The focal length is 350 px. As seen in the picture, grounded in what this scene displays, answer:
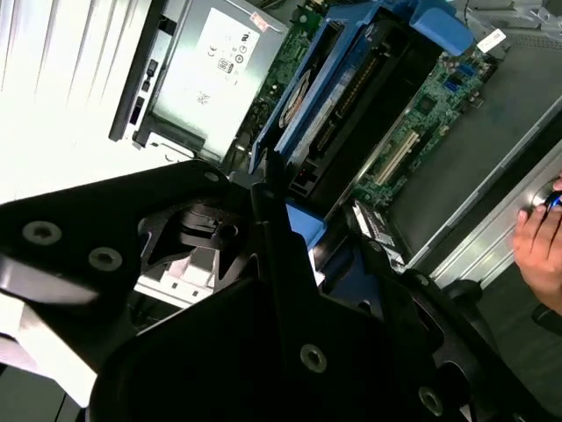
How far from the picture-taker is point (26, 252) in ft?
0.20

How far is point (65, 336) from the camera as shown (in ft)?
0.20

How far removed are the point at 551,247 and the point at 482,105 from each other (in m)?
0.25

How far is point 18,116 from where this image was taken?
0.47 m

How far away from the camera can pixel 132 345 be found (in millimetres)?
60

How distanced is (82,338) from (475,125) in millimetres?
465

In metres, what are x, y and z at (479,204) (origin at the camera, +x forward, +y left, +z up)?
(0.344, -0.199, 0.005)

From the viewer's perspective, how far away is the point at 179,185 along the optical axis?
0.10m

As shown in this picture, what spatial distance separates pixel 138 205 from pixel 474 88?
47.6 centimetres

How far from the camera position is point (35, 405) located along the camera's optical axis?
1.38 m

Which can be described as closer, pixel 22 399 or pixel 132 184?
pixel 132 184

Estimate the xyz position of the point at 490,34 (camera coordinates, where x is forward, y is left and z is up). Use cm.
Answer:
(35.9, -22.0, 18.2)

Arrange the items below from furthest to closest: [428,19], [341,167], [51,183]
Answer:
[51,183] → [341,167] → [428,19]

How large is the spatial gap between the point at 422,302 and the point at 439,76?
0.40 meters

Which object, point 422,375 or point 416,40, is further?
point 416,40

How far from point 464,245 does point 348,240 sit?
541 millimetres

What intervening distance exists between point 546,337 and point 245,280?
229.4cm

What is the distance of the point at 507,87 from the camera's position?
39.8 cm

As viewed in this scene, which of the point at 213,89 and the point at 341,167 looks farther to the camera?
the point at 213,89

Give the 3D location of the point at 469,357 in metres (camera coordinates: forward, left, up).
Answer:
(0.096, -0.053, -0.041)

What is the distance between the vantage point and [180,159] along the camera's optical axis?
1.048ft

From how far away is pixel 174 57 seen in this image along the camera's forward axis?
0.29 metres

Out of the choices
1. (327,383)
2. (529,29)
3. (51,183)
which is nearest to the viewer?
(327,383)
